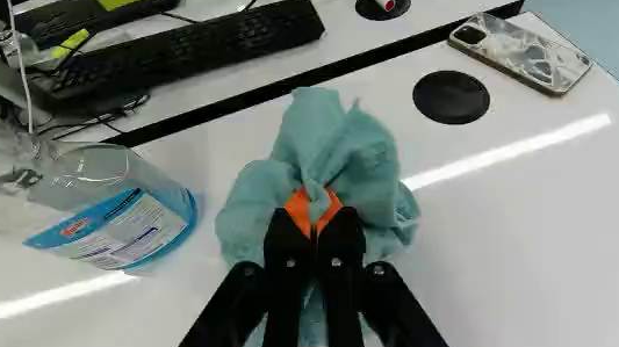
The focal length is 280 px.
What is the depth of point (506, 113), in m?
0.328
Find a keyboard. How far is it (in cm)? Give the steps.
Position in the image: (144, 63)
Opposite edges: (50, 89), (317, 15)
Apparent span = √((317 − 50)² + (89 − 15)²) = 277 px
Physical span ≈ 43.1 cm
Depth = focal length × physical span ÷ apparent span = 280 × 43.1 ÷ 277 = 43.6 cm
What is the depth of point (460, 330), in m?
0.227
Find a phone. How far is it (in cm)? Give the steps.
Position in the image: (547, 65)
Opposite edges: (465, 23), (578, 80)
Apparent span = √((578 − 465)² + (80 − 23)²) = 127 px
Physical span ≈ 15.8 cm
Depth = focal length × physical span ÷ apparent span = 280 × 15.8 ÷ 127 = 34.8 cm
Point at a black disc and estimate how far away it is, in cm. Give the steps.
Position in the image: (448, 95)
Opposite edges: (414, 97), (489, 97)
Apparent span = 489 − 414 = 75 px
Physical span ≈ 9.0 cm
Depth = focal length × physical span ÷ apparent span = 280 × 9.0 ÷ 75 = 33.6 cm
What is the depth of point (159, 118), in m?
0.405
